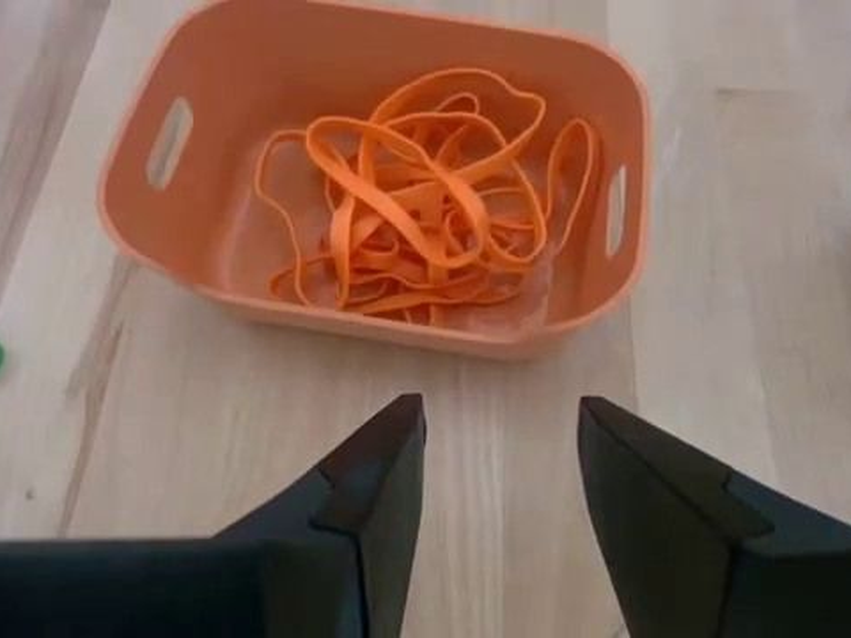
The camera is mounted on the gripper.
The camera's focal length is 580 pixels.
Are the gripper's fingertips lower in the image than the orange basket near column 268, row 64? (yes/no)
yes
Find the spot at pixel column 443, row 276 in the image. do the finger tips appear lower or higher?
lower
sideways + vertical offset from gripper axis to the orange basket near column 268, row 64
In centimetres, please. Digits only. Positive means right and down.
(-8, -7)
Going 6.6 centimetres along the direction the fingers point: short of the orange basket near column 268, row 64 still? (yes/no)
yes
